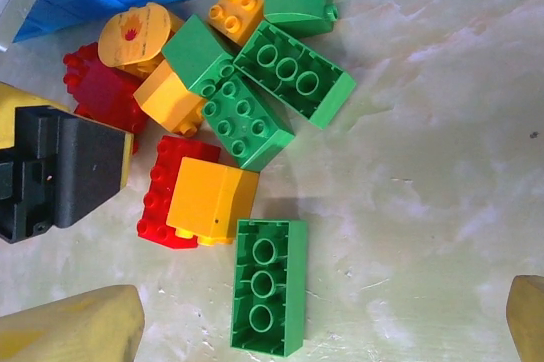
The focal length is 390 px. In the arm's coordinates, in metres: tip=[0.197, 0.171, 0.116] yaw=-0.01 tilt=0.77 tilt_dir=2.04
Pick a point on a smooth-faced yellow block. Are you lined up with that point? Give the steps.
Smooth-faced yellow block: at (215, 194)
Where the gripper would land if it went straight down: (415, 267)
Offset right in the picture ≈ -0.092 m
Offset up in the picture ≈ 0.038 m
Picture right, in the arm's axes = (cos(yaw), sin(yaw)) = (cos(-0.01), sin(-0.01)) = (1.000, -0.010)
Picture up, in the arm's axes = (-sin(yaw), cos(yaw)) = (0.010, 1.000)
Move = offset right × picture right + offset up × picture up = -0.092 × (1.000, -0.010) + 0.038 × (0.010, 1.000) = (-0.092, 0.039) m
Goal = tip + move = (0.197, 0.171) + (-0.092, 0.039) = (0.105, 0.210) m
Distance to move = √((-0.092)² + 0.039²) = 0.100 m
Lined up (within 0.02 m)? 0.100 ≥ 0.02, so no
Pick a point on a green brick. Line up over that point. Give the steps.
Green brick: at (268, 306)
Where the gripper would land if it went straight down: (415, 267)
Offset right in the picture ≈ -0.068 m
Offset up in the picture ≈ -0.018 m
Picture right, in the arm's axes = (cos(yaw), sin(yaw)) = (cos(-0.01), sin(-0.01)) = (1.000, -0.010)
Picture up, in the arm's axes = (-sin(yaw), cos(yaw)) = (0.010, 1.000)
Move = offset right × picture right + offset up × picture up = -0.068 × (1.000, -0.010) + (-0.018) × (0.010, 1.000) = (-0.068, -0.017) m
Goal = tip + move = (0.197, 0.171) + (-0.068, -0.017) = (0.129, 0.154) m
Distance to move = √((-0.068)² + (-0.017)²) = 0.070 m
Lined up already (within 0.02 m)? 0.070 ≥ 0.02, so no
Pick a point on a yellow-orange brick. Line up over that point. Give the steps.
Yellow-orange brick: at (237, 14)
Where the gripper would land if it went straight down: (415, 267)
Offset right in the picture ≈ -0.089 m
Offset up in the picture ≈ 0.147 m
Picture right, in the arm's axes = (cos(yaw), sin(yaw)) = (cos(-0.01), sin(-0.01)) = (1.000, -0.010)
Picture up, in the arm's axes = (-sin(yaw), cos(yaw)) = (0.010, 1.000)
Move = offset right × picture right + offset up × picture up = -0.089 × (1.000, -0.010) + 0.147 × (0.010, 1.000) = (-0.088, 0.148) m
Goal = tip + move = (0.197, 0.171) + (-0.088, 0.148) = (0.109, 0.319) m
Distance to move = √((-0.088)² + 0.148²) = 0.172 m
Lined up already (within 0.02 m)? 0.172 ≥ 0.02, so no
